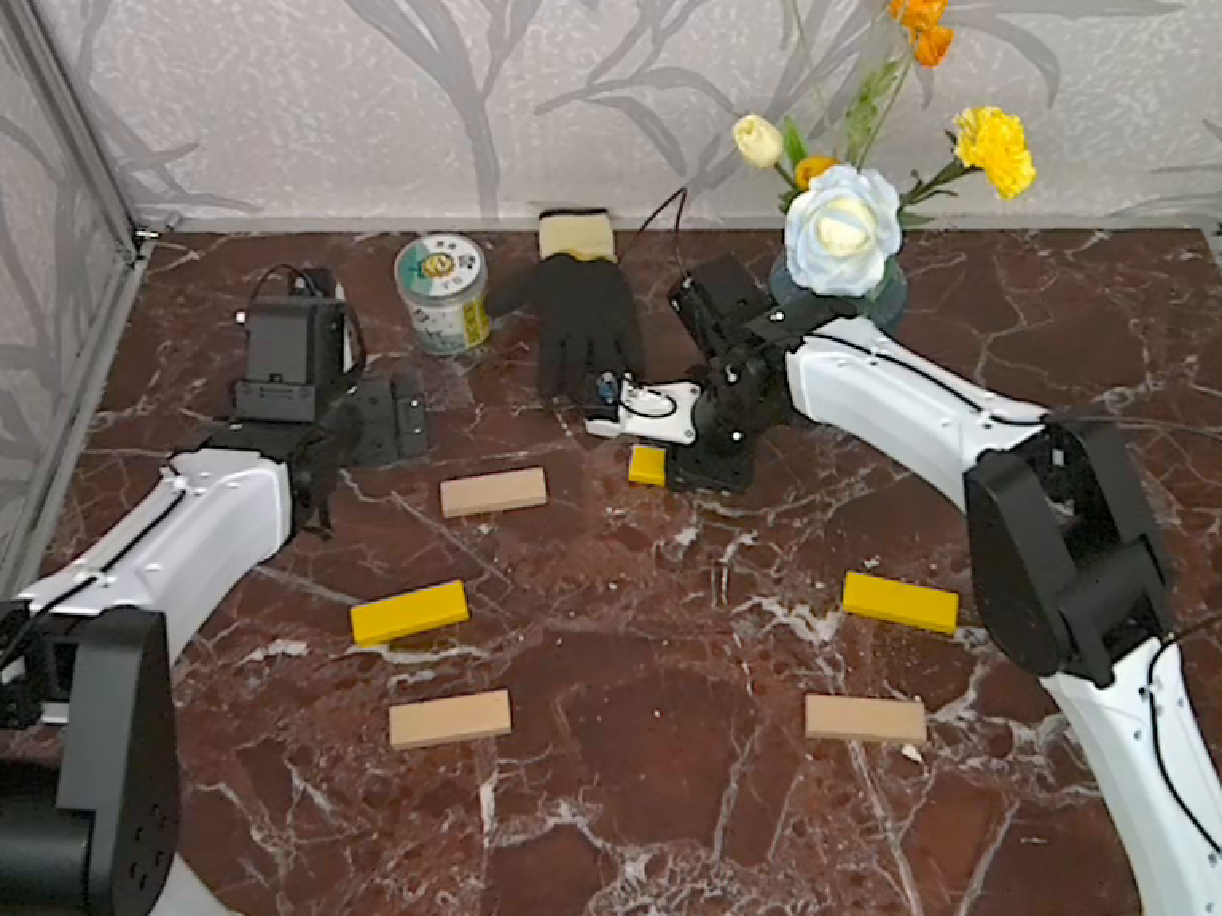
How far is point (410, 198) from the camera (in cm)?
125.2
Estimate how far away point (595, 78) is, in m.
1.143
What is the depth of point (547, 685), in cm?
91.9
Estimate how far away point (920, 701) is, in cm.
90.9
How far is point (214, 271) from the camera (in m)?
1.200
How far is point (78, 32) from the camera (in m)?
1.086
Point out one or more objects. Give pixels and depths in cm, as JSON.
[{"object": "lower left wooden block", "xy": [477, 714], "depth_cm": 89.2}, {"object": "green tin can", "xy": [442, 277], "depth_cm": 108.5}]
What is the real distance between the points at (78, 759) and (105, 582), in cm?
8.3
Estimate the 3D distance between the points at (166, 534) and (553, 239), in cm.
69.5
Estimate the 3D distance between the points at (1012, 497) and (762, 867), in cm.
38.3
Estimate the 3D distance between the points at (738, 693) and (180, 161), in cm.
77.0
